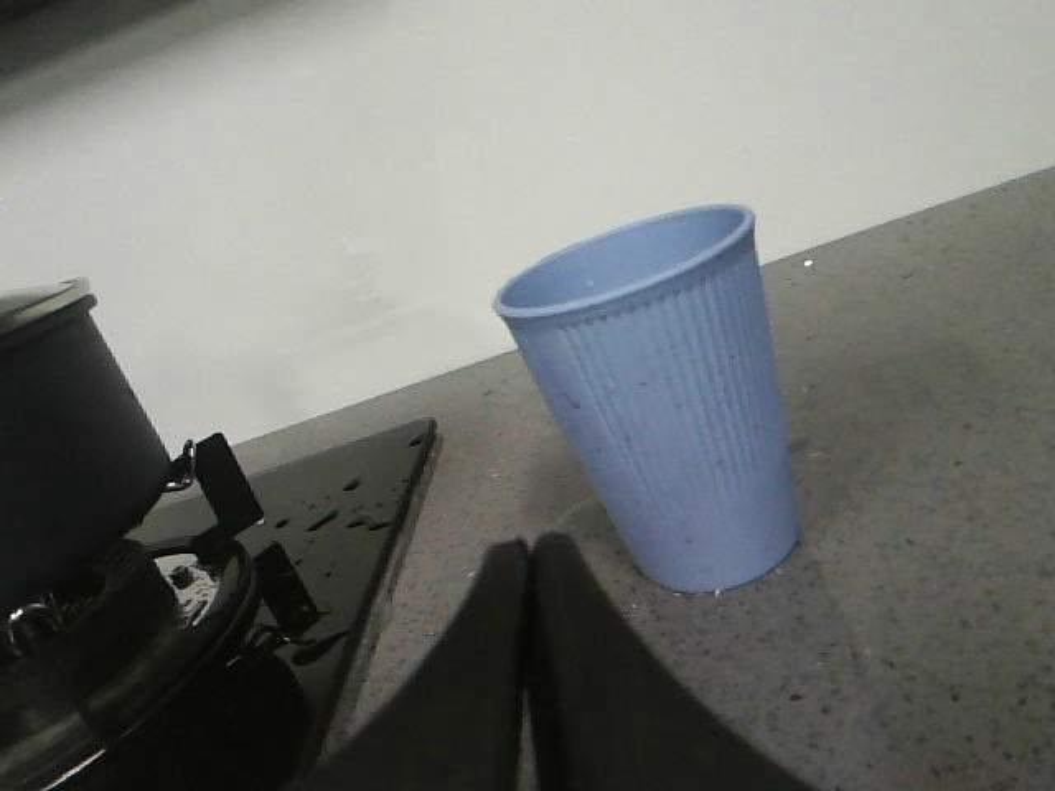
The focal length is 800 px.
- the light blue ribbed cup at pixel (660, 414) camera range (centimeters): 22
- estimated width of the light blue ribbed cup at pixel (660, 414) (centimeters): 7
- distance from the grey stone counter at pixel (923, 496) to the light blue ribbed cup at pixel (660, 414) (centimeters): 10
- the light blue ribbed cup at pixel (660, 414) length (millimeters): 125
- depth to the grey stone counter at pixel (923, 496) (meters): 0.26
